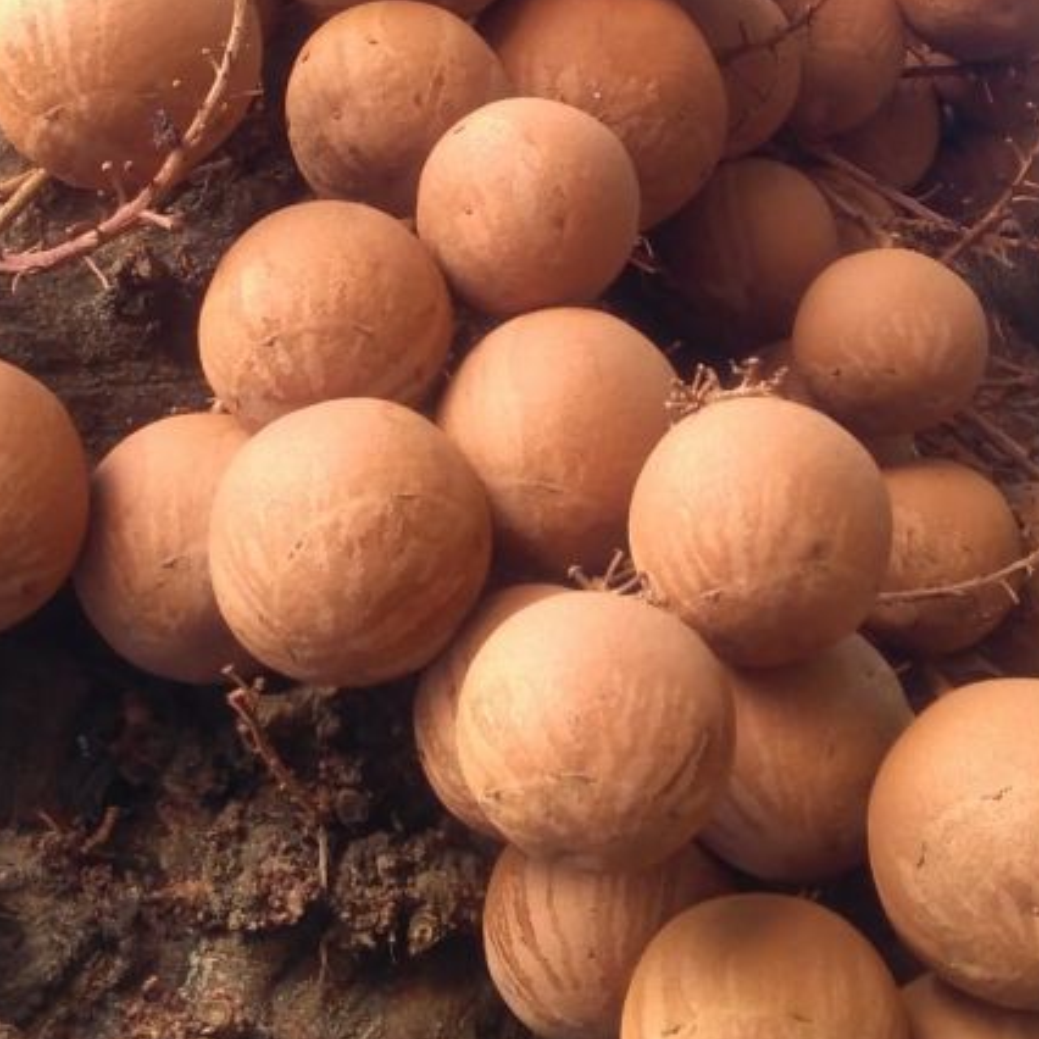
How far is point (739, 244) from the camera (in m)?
1.948
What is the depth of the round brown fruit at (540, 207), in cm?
161.4
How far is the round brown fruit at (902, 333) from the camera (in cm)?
178.3
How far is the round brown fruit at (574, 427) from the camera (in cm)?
153.4
